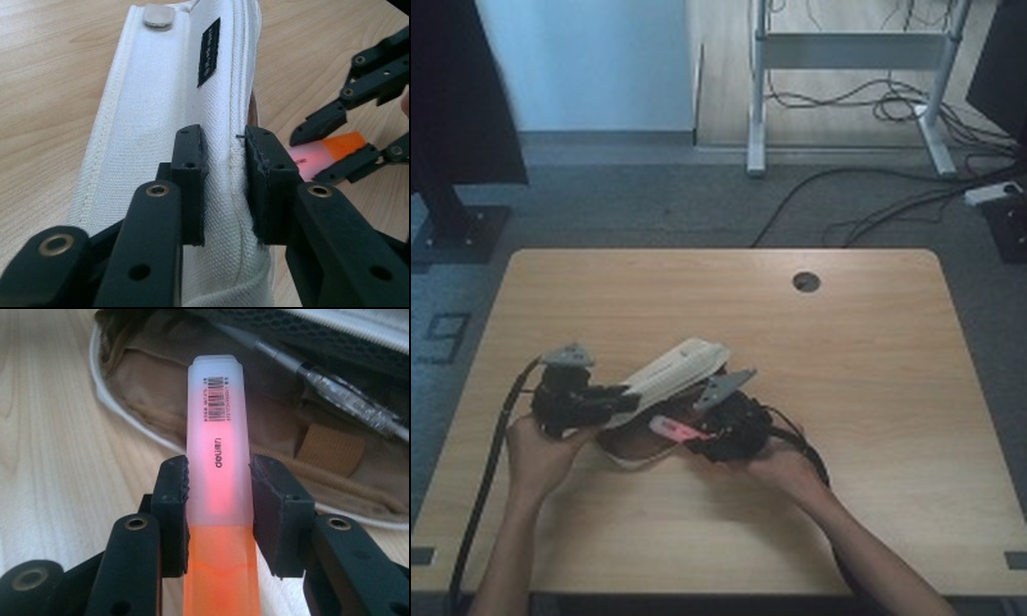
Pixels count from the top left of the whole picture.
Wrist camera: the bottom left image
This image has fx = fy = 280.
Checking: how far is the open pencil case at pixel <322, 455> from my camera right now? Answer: Roughly 137 millimetres
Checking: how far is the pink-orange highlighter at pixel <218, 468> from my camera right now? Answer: Roughly 88 millimetres
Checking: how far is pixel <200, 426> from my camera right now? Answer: Roughly 96 millimetres
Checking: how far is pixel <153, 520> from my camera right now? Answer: Roughly 67 millimetres
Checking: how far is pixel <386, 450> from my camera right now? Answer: Roughly 142 millimetres
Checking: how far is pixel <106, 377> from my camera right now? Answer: Roughly 155 millimetres
